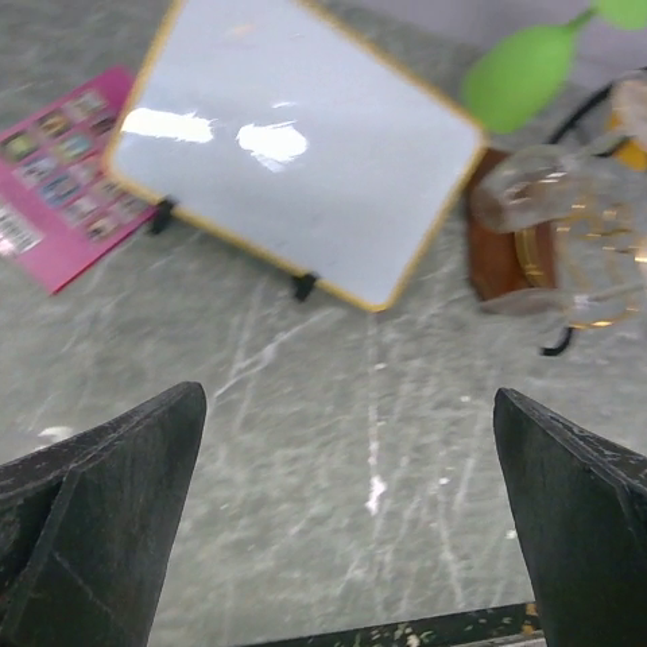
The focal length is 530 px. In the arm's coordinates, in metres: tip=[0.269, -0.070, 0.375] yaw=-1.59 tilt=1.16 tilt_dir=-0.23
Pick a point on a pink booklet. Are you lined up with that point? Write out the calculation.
Pink booklet: pixel (34, 189)
Where the gripper would land if lowered vertically: (187, 435)
Gap right in the image ≈ -0.146 m
Gap up in the image ≈ 0.207 m
Image right, in the arm's axes = (cos(yaw), sin(yaw)) = (cos(-1.59), sin(-1.59)) = (-0.019, -1.000)
Image up, in the arm's axes = (-sin(yaw), cos(yaw)) = (1.000, -0.019)
Move = gap right · image right + gap up · image up = -0.146 · (-0.019, -1.000) + 0.207 · (1.000, -0.019) = (0.210, 0.142) m
New position = tip + move = (0.269, -0.070) + (0.210, 0.142) = (0.479, 0.072) m
Distance to move = √(0.210² + 0.142²) = 0.254 m
Lined up (within 0.02 m)? 0.254 ≥ 0.02, so no
